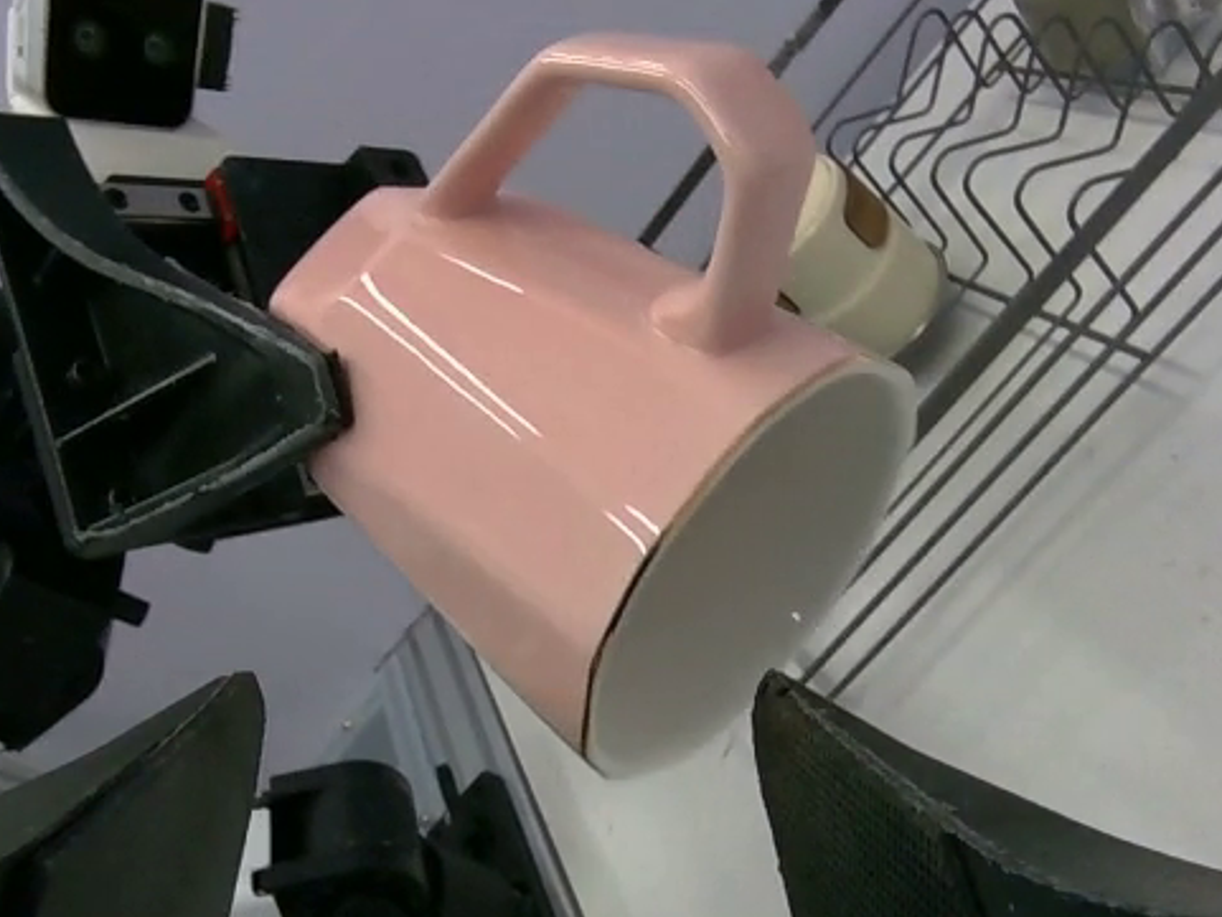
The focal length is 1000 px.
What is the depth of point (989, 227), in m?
0.505
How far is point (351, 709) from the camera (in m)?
0.806
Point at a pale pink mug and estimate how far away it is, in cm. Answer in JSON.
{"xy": [628, 468], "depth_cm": 14.5}
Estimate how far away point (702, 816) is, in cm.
47.9
